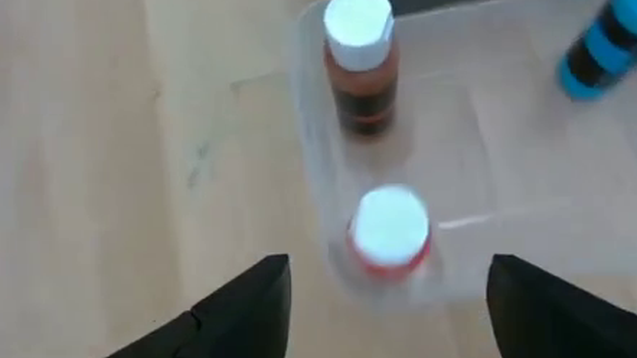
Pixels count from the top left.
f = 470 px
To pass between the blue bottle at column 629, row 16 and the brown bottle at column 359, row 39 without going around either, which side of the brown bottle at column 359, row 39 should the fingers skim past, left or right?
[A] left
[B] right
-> B
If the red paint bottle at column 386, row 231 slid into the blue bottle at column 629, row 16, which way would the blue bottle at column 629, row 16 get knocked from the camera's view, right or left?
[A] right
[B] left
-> A
